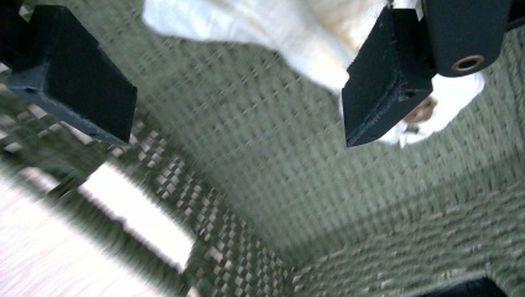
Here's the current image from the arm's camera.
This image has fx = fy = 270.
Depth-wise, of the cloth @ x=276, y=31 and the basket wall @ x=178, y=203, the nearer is the cloth.
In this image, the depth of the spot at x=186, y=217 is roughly 196 millimetres.
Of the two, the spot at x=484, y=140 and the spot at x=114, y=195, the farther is the spot at x=114, y=195.
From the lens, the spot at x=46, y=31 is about 66 millimetres away.
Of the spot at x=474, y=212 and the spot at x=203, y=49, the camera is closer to the spot at x=203, y=49.
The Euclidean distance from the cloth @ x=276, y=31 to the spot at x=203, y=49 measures 58 millimetres.
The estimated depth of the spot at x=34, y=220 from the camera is 282 millimetres.
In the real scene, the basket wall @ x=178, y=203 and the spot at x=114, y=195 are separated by 108 millimetres, point to point.
